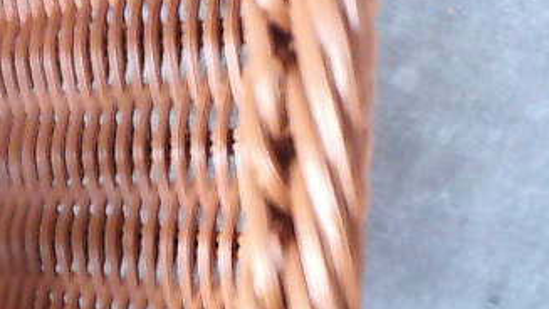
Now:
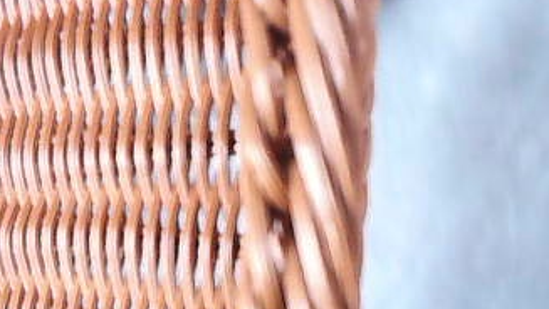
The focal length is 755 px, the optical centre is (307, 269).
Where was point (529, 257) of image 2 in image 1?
hidden
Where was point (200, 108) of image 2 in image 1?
moved
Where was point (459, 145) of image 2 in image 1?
out of view
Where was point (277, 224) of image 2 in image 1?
moved
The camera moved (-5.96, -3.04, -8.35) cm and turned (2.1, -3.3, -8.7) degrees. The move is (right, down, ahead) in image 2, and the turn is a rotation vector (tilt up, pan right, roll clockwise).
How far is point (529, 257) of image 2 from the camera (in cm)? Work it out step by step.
Same point in image 1: hidden, so can't triangulate
Depth: about 34.5 cm
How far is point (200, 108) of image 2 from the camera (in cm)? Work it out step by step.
Same point in image 1: it moved, so can't triangulate
Depth: about 17.8 cm
